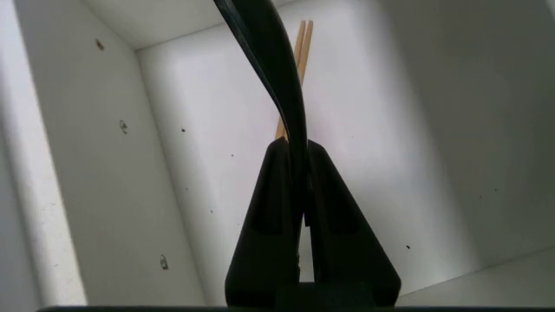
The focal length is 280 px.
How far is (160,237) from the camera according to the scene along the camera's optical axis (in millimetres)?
200

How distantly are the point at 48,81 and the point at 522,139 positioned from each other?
320 millimetres

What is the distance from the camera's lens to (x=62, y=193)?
4.87 inches

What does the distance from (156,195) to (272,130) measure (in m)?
0.106

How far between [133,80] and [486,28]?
294 mm

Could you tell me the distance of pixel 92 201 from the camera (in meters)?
0.142

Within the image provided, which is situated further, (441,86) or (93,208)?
(441,86)

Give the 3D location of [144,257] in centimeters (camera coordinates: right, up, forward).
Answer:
(-8.0, -6.2, 17.3)

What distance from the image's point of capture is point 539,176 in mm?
218

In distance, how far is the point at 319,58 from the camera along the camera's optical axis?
23.7 centimetres

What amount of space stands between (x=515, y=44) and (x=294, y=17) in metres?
0.181

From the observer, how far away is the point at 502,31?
0.739 feet

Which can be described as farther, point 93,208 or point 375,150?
point 375,150

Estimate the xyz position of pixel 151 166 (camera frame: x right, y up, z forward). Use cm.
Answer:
(-9.6, -0.8, 22.0)

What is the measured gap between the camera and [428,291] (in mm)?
222

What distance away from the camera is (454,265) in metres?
0.218

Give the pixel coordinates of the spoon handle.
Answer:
(270,70)

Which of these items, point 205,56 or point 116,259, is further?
point 205,56

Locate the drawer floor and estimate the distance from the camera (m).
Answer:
(199, 173), 0.252 m
